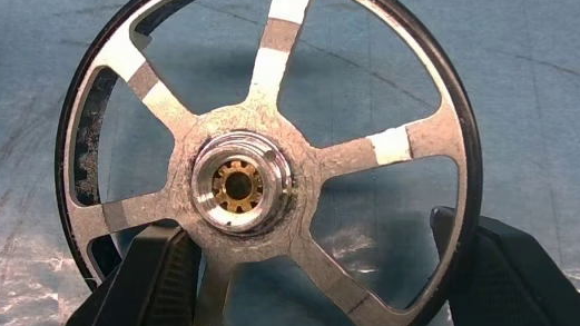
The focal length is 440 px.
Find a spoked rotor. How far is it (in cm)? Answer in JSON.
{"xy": [269, 167], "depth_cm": 8.3}
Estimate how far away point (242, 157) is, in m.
0.08
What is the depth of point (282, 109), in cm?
12.3
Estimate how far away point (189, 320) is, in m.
0.09
